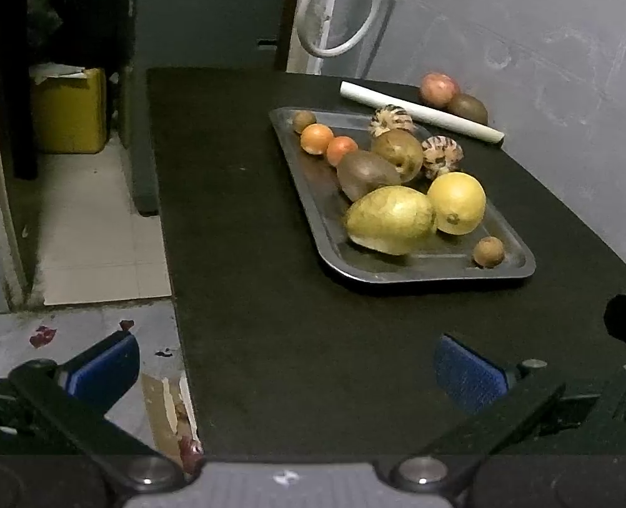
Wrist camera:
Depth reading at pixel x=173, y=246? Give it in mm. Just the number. 326
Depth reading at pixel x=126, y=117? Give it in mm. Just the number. 1359
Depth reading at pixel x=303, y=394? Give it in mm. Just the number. 253
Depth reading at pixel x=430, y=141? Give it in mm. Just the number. 458
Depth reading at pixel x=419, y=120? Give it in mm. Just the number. 611
